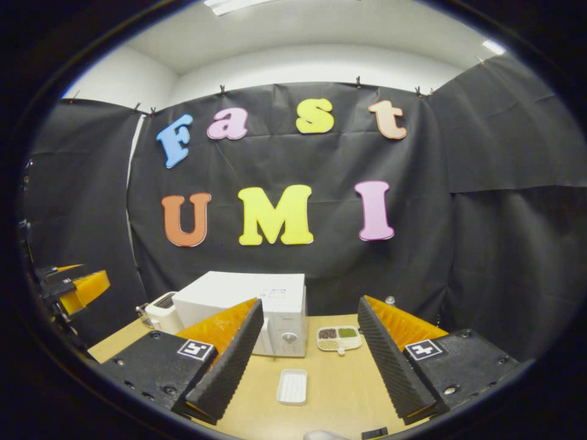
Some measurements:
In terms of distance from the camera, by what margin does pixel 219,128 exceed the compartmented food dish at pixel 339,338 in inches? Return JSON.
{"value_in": 12}

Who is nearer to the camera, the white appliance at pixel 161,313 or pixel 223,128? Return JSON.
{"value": "white appliance at pixel 161,313"}

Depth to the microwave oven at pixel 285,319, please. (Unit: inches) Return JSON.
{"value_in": 18}

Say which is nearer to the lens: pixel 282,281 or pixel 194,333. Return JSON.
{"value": "pixel 194,333"}

